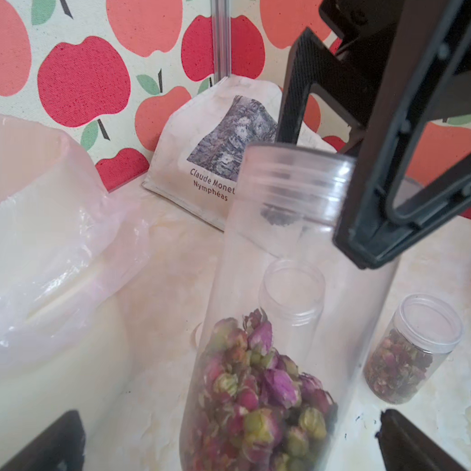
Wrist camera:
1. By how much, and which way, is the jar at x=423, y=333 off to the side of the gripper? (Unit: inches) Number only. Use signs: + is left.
-6.8
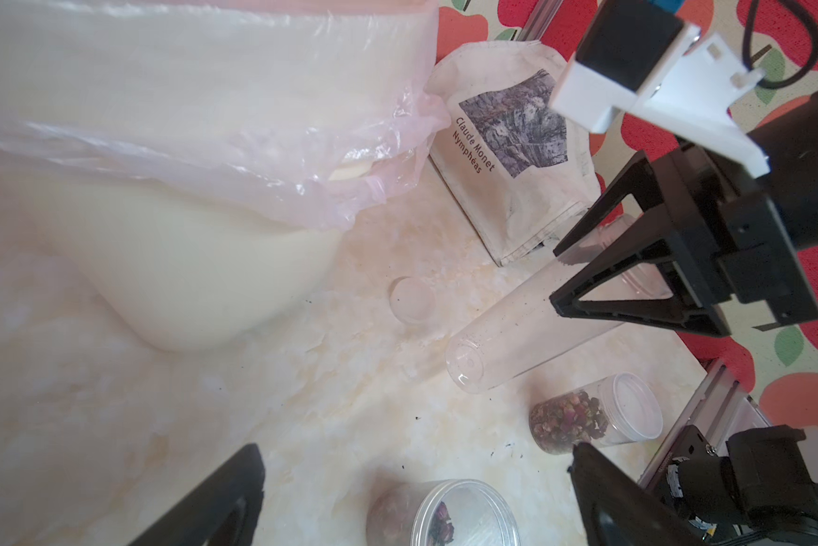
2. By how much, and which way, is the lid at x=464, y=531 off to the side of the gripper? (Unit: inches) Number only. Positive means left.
-1.1
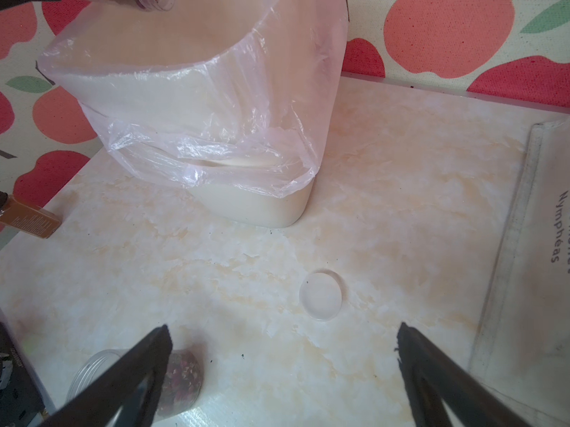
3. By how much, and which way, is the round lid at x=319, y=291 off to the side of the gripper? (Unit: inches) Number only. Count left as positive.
-1.9
